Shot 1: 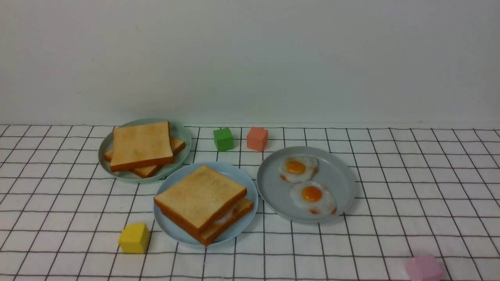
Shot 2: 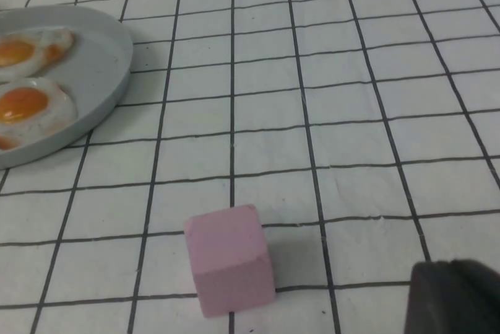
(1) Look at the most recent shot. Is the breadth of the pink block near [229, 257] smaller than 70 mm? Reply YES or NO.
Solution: YES
